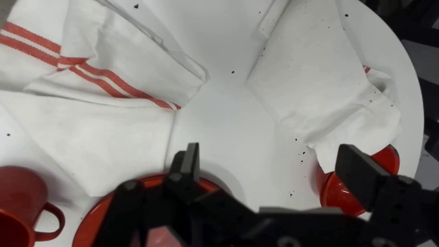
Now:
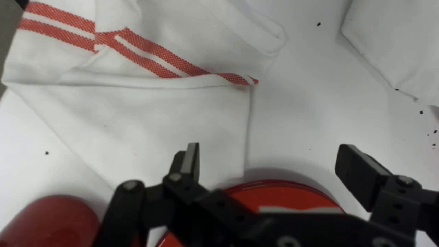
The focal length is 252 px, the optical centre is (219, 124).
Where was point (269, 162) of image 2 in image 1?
hidden
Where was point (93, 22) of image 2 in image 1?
[59, 45]
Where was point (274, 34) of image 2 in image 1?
[198, 75]
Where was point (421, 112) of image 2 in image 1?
[296, 139]
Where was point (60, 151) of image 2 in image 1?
[18, 134]
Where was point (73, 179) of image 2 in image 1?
[28, 155]
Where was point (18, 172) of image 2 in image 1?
out of view
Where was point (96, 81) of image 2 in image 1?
[56, 92]
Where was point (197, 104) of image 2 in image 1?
[133, 117]
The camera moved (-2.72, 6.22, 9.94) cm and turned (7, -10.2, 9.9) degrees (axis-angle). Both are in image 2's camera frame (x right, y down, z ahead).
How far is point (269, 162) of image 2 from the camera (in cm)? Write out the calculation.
Same point in image 1: hidden, so can't triangulate
Depth: about 28.1 cm
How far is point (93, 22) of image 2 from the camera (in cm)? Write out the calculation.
Same point in image 1: (59, 45)
Lens distortion: small
With the camera's turn undone = (59, 45) rotated by (-7, 10.2, -9.9) degrees = (112, 105)
Shift in y = 105 - 22 = 83 px
Pixels from centre = 105 - 124 = -19 px
Depth = (focal length * move down - pixels from centre * move ahead) / shift = (252 * 6.22 - (-19) * 9.94) / 83 = (1567.44 - (-188.86)) / 83 = 1756.3 / 83 = 21.2 cm
